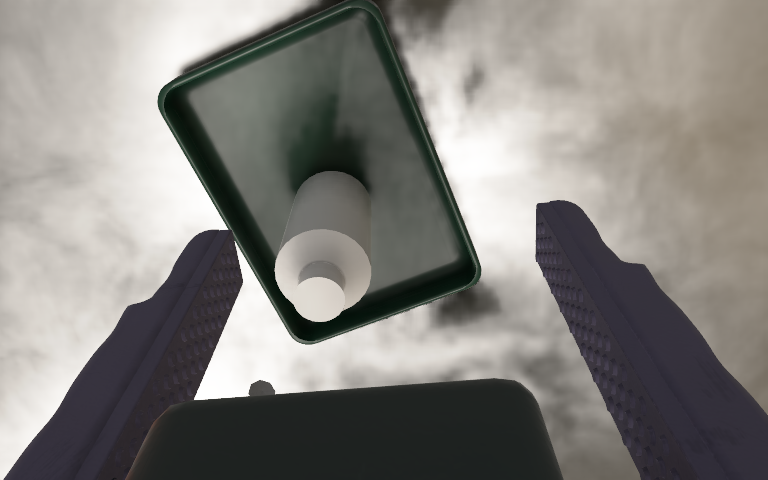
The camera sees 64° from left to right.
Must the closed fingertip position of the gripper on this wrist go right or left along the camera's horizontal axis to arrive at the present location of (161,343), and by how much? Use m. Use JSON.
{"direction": "left", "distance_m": 0.043}

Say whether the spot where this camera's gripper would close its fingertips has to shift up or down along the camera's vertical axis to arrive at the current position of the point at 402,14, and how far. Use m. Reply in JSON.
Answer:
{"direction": "up", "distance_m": 0.096}

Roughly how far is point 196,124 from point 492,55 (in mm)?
134

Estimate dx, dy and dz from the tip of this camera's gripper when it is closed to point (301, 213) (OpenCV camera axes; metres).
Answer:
(-0.033, -0.011, 0.074)

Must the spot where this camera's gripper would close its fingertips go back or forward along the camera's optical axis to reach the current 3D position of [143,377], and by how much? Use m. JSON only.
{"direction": "back", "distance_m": 0.060}

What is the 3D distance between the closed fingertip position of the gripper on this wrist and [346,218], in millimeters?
71

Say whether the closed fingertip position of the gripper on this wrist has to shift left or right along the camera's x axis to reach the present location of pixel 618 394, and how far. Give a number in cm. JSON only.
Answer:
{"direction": "right", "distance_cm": 4.0}

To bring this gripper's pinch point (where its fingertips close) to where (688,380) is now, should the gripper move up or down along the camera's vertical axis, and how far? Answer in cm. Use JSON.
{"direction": "down", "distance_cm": 2.0}

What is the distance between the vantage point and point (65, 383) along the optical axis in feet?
1.118

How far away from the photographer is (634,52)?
0.269 metres

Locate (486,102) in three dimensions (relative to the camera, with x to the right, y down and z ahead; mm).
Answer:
(46, -62, 277)

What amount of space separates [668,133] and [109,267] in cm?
27.7

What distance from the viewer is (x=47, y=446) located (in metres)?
0.094

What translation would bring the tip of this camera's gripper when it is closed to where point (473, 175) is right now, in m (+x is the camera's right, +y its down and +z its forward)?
(0.042, -0.031, 0.123)

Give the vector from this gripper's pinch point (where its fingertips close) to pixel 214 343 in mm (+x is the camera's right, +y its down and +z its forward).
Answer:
(-39, 23, -27)

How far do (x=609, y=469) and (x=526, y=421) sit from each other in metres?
0.376

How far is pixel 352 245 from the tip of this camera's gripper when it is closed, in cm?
5.7

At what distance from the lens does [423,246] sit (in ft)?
0.999

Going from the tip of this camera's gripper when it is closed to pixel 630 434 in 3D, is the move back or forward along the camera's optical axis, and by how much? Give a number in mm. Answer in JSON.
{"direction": "back", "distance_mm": 65}

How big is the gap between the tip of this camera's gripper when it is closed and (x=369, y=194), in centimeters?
12.6
